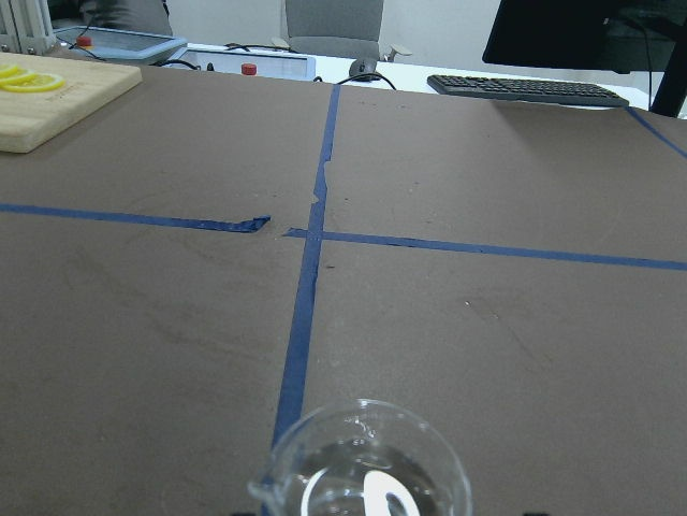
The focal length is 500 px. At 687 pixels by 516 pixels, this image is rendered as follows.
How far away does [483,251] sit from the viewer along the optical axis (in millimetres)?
342

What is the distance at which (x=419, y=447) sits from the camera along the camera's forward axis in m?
0.206

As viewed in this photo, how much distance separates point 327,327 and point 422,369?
0.053 meters

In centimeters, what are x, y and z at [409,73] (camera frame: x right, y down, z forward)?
(15.9, -44.8, 121.9)

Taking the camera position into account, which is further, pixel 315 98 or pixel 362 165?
pixel 315 98

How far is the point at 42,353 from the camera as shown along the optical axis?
226mm

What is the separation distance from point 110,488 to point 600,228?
0.369 m

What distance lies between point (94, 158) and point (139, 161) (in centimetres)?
3.5

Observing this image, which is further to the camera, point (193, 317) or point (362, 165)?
point (362, 165)

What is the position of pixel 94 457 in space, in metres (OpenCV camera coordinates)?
(-0.094, 0.075, 0.186)

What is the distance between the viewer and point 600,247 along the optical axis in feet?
1.185

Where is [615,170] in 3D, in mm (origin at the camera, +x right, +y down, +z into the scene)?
(273, -87, 500)

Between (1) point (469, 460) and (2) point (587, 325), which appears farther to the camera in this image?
(2) point (587, 325)

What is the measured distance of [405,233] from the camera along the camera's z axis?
0.351m

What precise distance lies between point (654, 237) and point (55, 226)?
0.430 meters

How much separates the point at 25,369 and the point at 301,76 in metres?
0.861

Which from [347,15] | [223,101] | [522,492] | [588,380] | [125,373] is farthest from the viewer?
[347,15]

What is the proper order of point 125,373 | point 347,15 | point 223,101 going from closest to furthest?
point 125,373 → point 223,101 → point 347,15

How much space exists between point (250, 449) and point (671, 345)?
0.769 feet

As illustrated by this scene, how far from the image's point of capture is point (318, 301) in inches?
10.93

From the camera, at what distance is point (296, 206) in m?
0.368

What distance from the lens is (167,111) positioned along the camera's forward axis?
0.516 m

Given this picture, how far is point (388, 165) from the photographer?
453 millimetres
